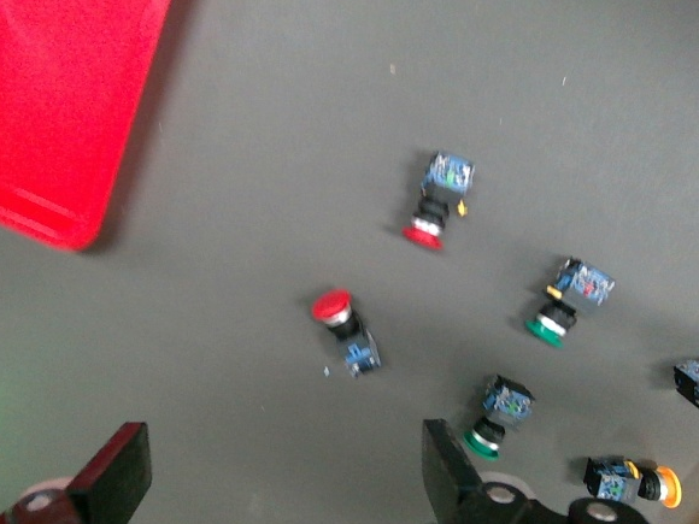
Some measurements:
For pointing straight at the red tray at (39,65), is the needed shift up or down in the camera frame?
Answer:
Direction: up.
After a 420 millimetres push forward along its pointing axis, is the end effector still shy of the red tray at (39,65)? Reply YES or NO.
Answer:
NO
In the left-right direction, how far is the red tray at (39,65) from the fingers? (in mm)
Answer:
Roughly 233 millimetres left.
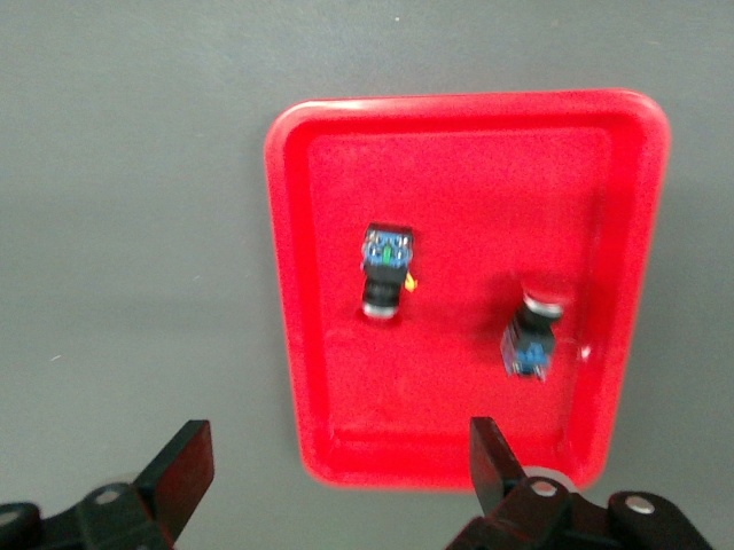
For pointing straight at the red tray at (513,186), is the needed shift up or down in the camera frame?
Answer:
Direction: up.
After a 90 millimetres push forward along its pointing axis, is the end effector still shy of the red tray at (513,186)? Reply YES or NO.
Answer:
YES
In the left-right direction, how far is the red tray at (513,186) from the fingers? (in mm)
Answer:
Roughly 115 millimetres right.
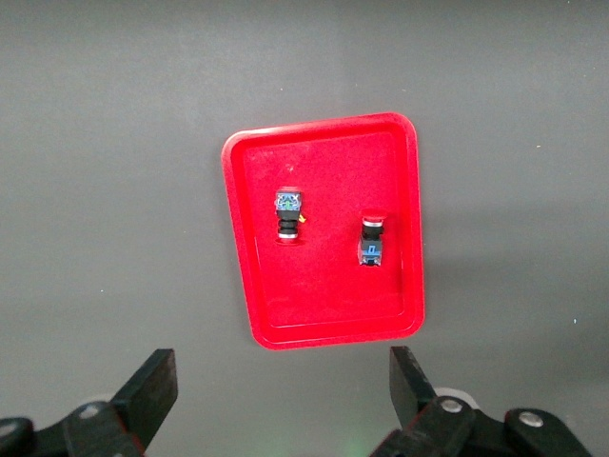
After a 900 millimetres push forward along its pointing axis, is the end effector still shy of the red tray at (311,295)? Reply YES or NO.
Answer:
NO
In the left-right direction, how far is the red tray at (311,295) from the fingers? (in mm)
Answer:
Roughly 16 millimetres right.
